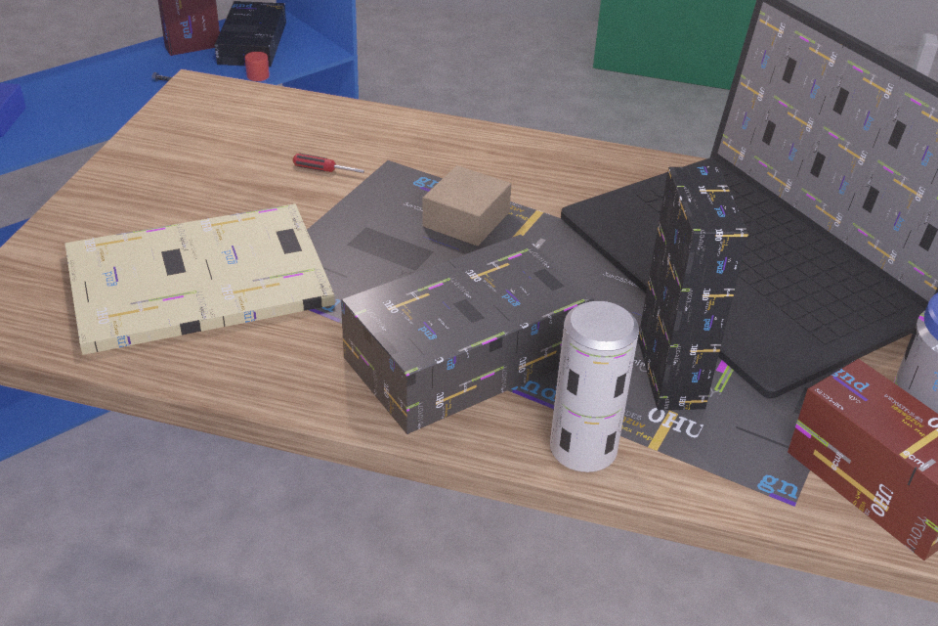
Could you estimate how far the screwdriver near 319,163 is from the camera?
Around 115.9 cm.
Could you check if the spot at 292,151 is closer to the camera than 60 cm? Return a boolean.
false
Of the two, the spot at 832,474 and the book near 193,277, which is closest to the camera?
The spot at 832,474, by the look of it.
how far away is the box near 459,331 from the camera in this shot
88.0 cm from the camera.
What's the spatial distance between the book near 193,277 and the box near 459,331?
~27.7 cm
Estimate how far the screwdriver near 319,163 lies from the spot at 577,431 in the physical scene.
Just about 47.6 cm.
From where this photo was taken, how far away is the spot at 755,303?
Around 100.4 cm.
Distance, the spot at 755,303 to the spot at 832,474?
My estimate is 20.6 cm.
